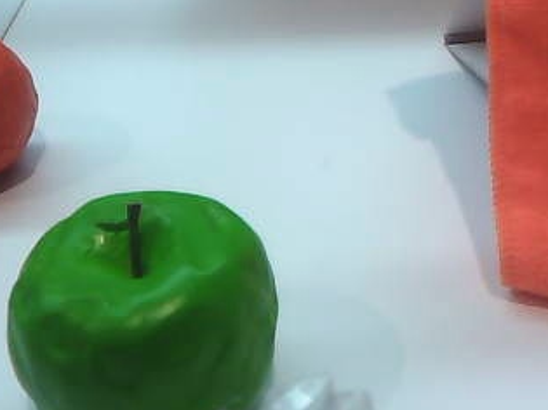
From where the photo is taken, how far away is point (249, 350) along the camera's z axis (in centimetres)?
23.2

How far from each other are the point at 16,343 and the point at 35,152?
0.198 meters

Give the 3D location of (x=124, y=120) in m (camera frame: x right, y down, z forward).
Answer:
(-0.080, -0.046, 0.429)

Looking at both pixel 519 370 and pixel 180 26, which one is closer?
pixel 519 370

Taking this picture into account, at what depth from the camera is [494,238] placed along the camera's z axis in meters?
0.332

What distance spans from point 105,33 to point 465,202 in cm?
28.0

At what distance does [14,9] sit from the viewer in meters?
0.558

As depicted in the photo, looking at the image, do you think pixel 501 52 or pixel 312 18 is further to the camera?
pixel 312 18

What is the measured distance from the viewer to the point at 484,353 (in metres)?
0.283

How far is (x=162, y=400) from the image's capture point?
0.220m

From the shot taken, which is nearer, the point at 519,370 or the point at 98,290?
the point at 98,290

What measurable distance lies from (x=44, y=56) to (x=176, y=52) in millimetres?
81

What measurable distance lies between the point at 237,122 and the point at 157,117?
1.74 inches

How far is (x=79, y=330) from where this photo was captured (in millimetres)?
215

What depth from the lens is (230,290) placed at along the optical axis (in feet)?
0.738

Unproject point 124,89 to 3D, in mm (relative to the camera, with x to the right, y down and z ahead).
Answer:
(-86, -67, 457)

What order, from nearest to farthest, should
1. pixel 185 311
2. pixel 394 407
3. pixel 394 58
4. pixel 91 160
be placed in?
pixel 185 311, pixel 394 407, pixel 91 160, pixel 394 58

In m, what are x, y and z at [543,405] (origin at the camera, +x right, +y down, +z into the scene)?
(0.090, 0.067, 0.264)

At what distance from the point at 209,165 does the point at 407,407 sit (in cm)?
16.8

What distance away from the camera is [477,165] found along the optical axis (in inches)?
14.81

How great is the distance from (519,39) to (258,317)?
0.145m

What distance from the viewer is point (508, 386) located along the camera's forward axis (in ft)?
0.888

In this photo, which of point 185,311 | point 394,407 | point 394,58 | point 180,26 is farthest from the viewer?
point 180,26
